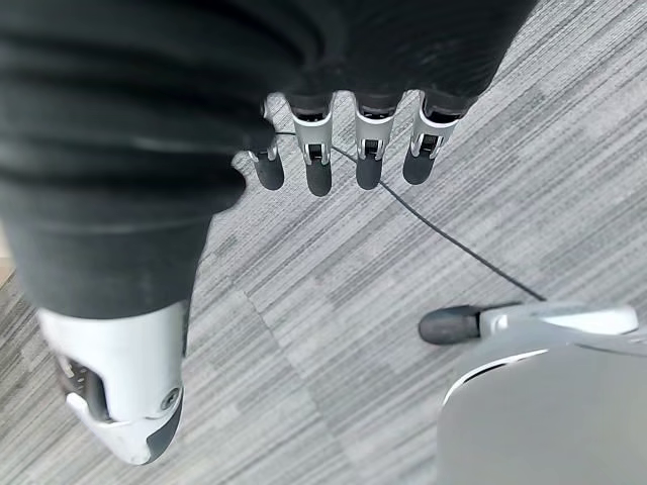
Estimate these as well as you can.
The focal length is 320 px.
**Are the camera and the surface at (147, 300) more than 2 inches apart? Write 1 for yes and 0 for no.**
1

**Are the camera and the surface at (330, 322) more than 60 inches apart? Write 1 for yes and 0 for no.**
0

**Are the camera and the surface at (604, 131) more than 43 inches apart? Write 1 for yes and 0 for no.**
0

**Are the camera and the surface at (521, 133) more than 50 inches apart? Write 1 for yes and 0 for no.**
0

